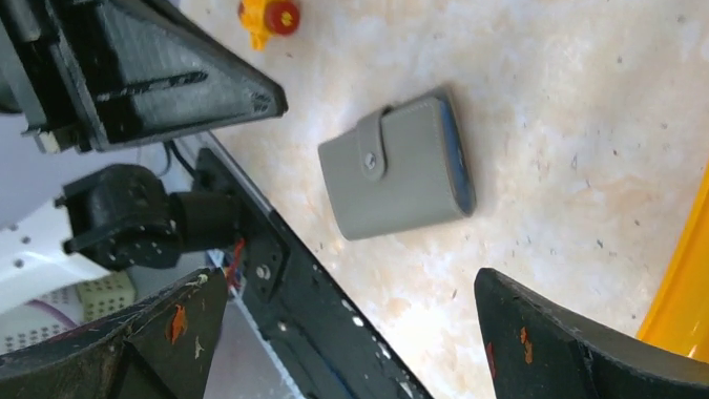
The forward distance from the fingertips along the approach axis to the grey card holder at column 395, row 170 is 12 centimetres.
The approach depth from the fingertips to the small orange toy at column 269, row 13 is about 28 centimetres.
The small orange toy at column 269, row 13 lies to the gripper's left.
The lateral shift required before the jaws line up with the grey card holder at column 395, row 170 is 3 centimetres to the right.
